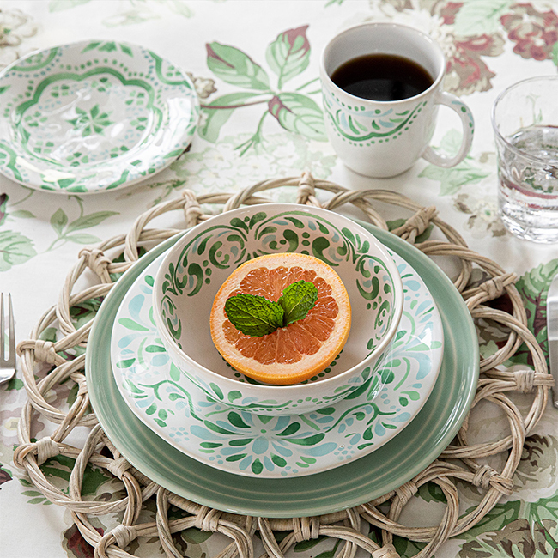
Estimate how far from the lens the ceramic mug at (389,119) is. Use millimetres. 710 millimetres
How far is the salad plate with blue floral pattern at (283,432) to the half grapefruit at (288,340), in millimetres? 64 millimetres
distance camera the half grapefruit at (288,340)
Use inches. 24.1 inches
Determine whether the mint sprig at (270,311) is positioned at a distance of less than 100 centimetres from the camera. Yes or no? yes
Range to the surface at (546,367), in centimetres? 63.8 centimetres
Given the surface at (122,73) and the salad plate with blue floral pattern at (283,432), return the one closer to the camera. the salad plate with blue floral pattern at (283,432)
